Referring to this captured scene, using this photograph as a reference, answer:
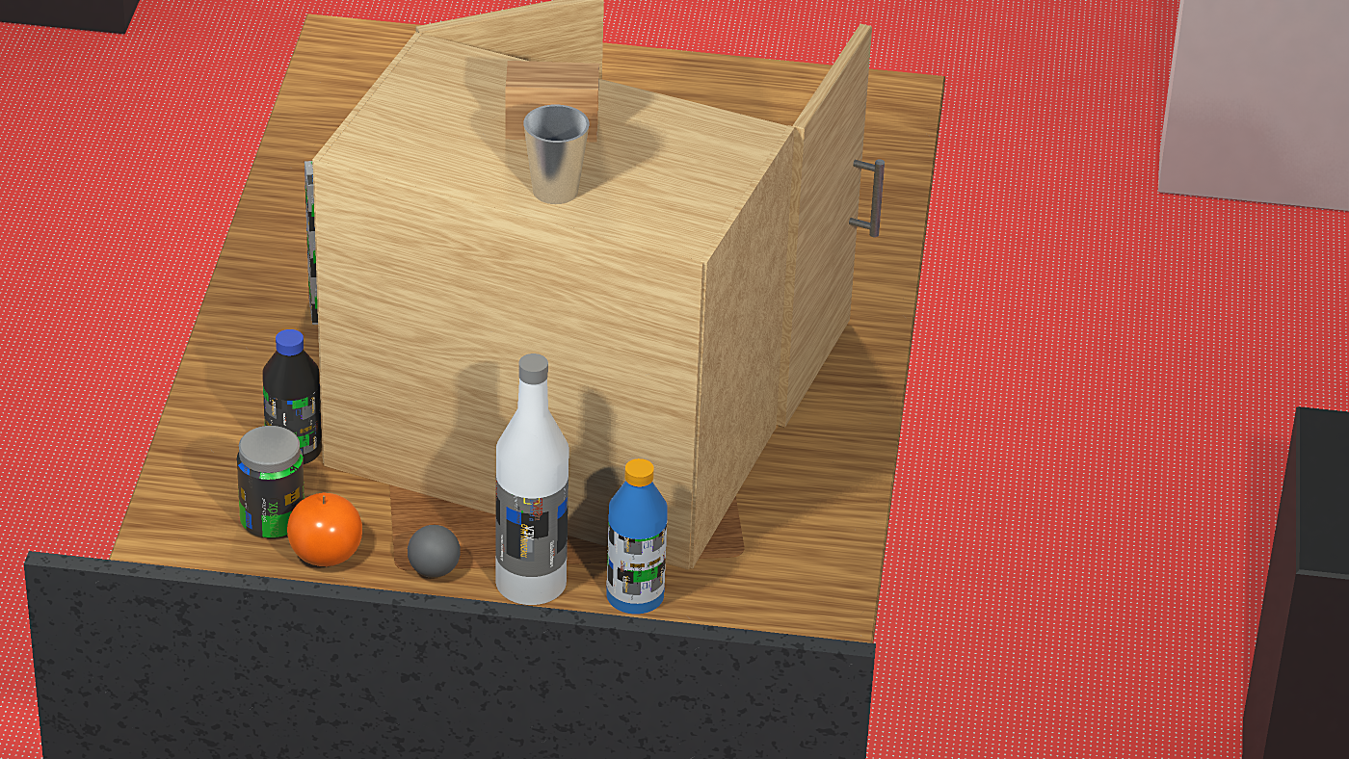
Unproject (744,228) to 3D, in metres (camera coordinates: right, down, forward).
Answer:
(0.073, -0.157, 4.032)

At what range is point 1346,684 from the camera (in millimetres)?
4725

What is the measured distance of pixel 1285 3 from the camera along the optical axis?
19.343ft

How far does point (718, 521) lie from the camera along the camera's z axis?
424.3cm

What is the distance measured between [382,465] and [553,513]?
0.285 metres

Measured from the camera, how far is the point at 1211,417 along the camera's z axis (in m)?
5.713

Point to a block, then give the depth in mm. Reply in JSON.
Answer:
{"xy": [550, 90], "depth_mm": 4046}

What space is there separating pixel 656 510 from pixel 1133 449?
5.689 ft

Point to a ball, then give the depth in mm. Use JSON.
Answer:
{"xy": [434, 551], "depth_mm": 4128}

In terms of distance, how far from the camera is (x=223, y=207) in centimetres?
603.8

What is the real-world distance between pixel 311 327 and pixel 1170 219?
6.583 ft

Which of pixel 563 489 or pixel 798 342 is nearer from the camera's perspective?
pixel 563 489

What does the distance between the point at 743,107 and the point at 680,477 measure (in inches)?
34.73

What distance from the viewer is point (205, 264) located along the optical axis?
5.924m

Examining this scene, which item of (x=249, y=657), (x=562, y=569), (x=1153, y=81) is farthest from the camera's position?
(x=1153, y=81)

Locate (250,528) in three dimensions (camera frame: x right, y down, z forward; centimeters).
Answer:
(-46.0, 16.1, 420.2)

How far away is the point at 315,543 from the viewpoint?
13.546ft

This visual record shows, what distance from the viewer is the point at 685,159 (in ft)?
13.347
